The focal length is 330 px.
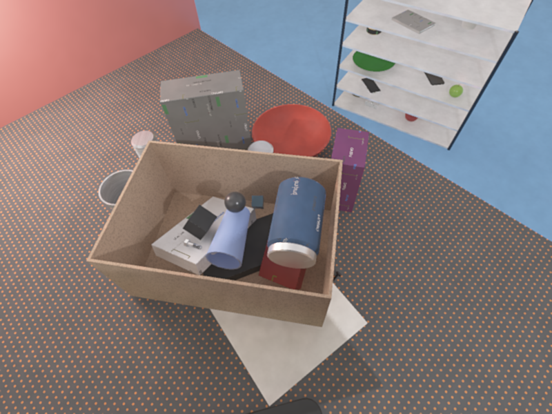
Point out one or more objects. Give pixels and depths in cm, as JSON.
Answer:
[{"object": "box", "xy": [208, 110], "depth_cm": 66.0}, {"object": "cube", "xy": [199, 222], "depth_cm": 59.0}, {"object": "bowl", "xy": [293, 130], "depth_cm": 88.1}, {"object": "block", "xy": [257, 202], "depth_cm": 66.5}]

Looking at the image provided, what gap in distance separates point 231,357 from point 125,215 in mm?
318

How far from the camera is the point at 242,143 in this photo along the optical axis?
0.751 metres

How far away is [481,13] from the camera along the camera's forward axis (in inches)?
54.95

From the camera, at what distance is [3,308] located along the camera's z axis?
2.133 ft

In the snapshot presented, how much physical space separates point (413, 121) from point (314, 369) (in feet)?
5.950

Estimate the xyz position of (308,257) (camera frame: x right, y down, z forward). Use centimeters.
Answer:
(5.2, 8.0, 52.6)

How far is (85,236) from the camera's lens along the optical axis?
2.406 feet

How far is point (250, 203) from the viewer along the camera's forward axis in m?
0.761

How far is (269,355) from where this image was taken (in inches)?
22.99

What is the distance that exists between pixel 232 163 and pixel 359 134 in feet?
0.856

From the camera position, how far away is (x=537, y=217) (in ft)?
5.313

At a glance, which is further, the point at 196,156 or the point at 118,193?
the point at 118,193

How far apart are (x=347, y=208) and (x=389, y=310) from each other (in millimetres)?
227

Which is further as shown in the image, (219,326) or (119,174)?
(119,174)

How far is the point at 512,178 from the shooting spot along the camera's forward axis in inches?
69.08

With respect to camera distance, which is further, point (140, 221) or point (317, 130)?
point (317, 130)

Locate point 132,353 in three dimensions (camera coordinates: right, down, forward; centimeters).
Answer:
(-26.1, 26.6, 59.5)
